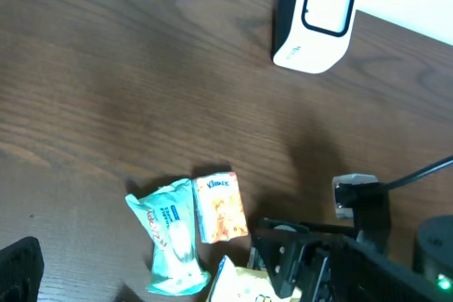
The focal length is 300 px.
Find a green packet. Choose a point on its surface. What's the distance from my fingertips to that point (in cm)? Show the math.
Where the fingertips would meet: at (180, 255), depth ≈ 9.5 cm
Green packet: at (163, 210), depth ≈ 31.6 cm
Ahead = object depth − fingertip depth = 31.6 − 9.5 = 22.1 cm
Right of the fingertips ≈ -2.0 cm
Down from the fingertips ≈ 3.0 cm
Total distance = √(ahead² + right² + down²) = √(22.1² + (-2.0)² + 3.0²) = 22.4 cm
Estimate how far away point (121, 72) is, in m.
0.369
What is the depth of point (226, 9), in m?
0.428
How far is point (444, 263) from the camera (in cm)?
17.4
